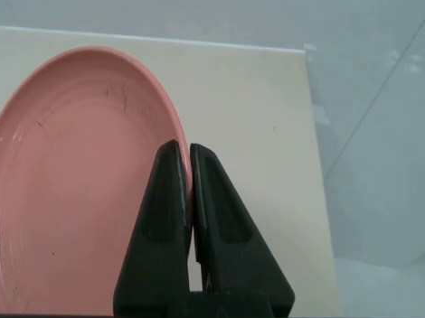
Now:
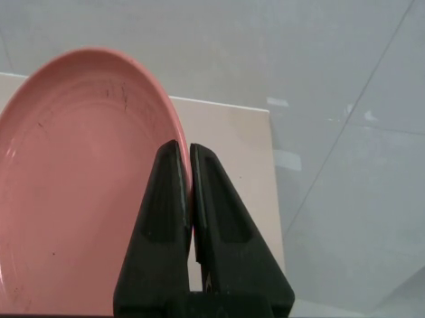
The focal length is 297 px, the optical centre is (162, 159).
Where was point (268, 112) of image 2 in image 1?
[303, 53]
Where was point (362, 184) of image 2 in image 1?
[408, 135]
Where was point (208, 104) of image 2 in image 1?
[233, 49]
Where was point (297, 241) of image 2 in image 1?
[329, 199]
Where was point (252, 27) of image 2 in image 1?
out of view
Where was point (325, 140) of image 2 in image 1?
[368, 85]
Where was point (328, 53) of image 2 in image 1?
out of view
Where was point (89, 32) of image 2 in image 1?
out of view
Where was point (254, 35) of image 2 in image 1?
out of view
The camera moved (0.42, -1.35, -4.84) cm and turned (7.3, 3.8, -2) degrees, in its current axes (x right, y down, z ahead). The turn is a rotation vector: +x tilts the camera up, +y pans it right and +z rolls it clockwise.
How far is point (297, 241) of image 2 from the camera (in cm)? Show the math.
In image 1: (329, 199)
Lens distortion: small
Without the rotation = (329, 199) rotated by (-7.3, -3.8, 2) degrees = (306, 242)
Parallax in x = 306 − 297 = 9 px, too small to triangulate
Depth by eye ≈ 92.6 cm
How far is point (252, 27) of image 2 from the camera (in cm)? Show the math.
In image 1: out of view, so can't triangulate
Depth by eye ≈ 54.9 cm
